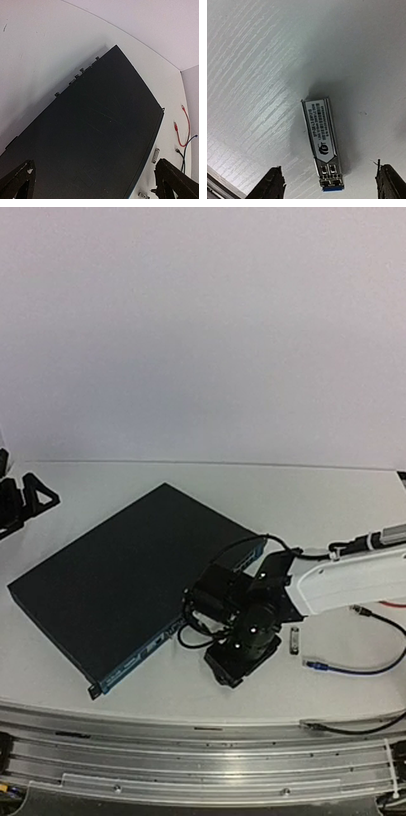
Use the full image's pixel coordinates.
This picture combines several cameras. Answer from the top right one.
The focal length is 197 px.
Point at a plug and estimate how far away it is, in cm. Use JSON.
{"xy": [324, 142], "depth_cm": 9.7}
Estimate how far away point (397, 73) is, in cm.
9.4
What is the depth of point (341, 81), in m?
0.10
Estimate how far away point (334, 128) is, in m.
0.10
